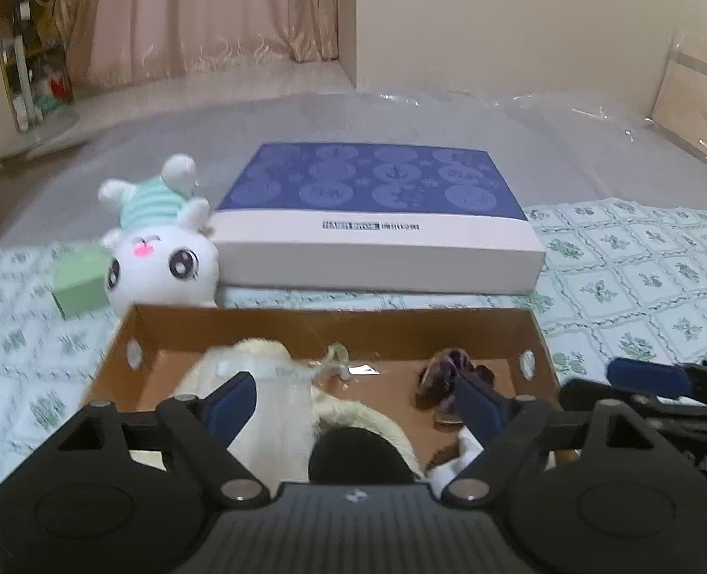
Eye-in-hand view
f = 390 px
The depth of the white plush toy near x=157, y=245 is 32 centimeters.
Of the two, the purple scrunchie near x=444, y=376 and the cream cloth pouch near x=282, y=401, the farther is the purple scrunchie.
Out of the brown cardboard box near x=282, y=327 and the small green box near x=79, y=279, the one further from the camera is the small green box.
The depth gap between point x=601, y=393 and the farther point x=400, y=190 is 30 centimeters.
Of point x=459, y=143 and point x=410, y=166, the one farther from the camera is point x=459, y=143.
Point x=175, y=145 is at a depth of 73 centimeters.
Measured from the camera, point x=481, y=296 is 39 centimeters away.
